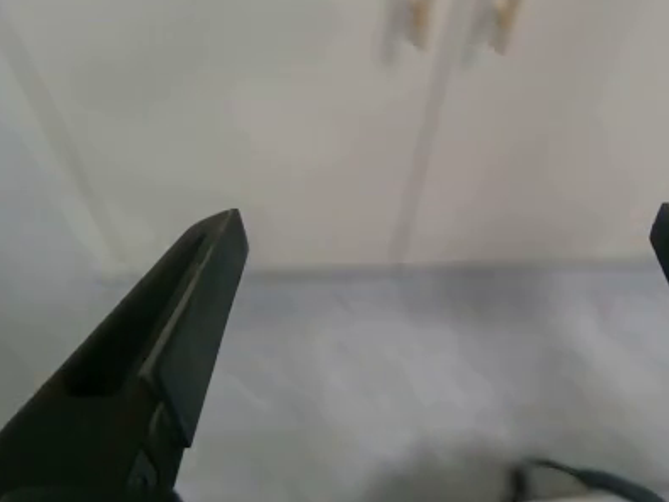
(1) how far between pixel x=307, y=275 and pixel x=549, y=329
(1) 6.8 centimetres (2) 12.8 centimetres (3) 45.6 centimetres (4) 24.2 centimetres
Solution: 3
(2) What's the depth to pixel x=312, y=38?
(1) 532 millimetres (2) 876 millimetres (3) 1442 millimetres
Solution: 1
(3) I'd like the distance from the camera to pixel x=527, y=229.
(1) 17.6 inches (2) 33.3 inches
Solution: 2
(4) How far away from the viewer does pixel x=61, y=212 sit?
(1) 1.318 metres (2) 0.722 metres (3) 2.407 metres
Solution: 2
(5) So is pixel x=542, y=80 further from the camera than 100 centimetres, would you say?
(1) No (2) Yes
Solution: 1
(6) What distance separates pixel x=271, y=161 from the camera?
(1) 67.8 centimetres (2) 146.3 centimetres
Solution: 1
